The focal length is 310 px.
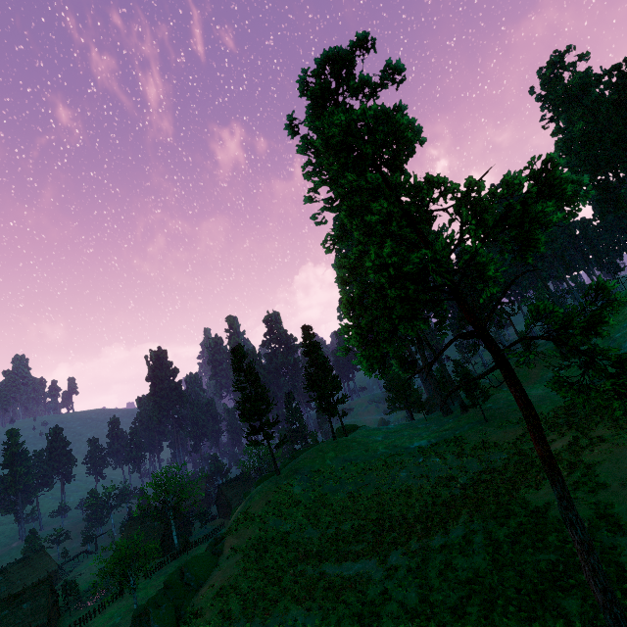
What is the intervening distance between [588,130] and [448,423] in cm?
5498

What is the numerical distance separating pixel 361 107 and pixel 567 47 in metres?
73.6

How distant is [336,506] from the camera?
30.6 metres

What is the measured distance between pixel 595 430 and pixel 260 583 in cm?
2602

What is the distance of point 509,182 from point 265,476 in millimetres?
42191

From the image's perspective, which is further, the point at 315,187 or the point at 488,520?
the point at 488,520

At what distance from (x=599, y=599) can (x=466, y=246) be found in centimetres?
1218

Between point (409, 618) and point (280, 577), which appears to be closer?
point (409, 618)

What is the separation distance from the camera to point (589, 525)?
1480cm

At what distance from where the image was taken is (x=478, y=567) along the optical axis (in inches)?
614

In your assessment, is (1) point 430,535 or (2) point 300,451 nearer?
(1) point 430,535

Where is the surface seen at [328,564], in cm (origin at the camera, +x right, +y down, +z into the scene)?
(110, 1819, 2269)

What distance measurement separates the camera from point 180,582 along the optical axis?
996 inches

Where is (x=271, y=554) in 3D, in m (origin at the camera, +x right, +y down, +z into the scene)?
(-3.43, 19.82, 25.83)

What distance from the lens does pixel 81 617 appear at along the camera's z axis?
170ft

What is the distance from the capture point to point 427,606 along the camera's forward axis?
15.3 m

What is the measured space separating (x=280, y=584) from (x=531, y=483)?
18.2 m

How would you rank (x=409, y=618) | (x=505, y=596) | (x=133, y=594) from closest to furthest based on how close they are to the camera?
(x=505, y=596) < (x=409, y=618) < (x=133, y=594)

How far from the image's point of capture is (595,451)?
20.0 meters

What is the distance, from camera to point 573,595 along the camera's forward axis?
41.4ft

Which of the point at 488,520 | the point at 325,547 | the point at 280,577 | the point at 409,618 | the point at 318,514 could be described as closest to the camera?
the point at 409,618

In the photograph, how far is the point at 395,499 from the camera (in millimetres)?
28344

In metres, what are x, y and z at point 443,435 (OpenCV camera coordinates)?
(14.80, 13.91, 35.75)
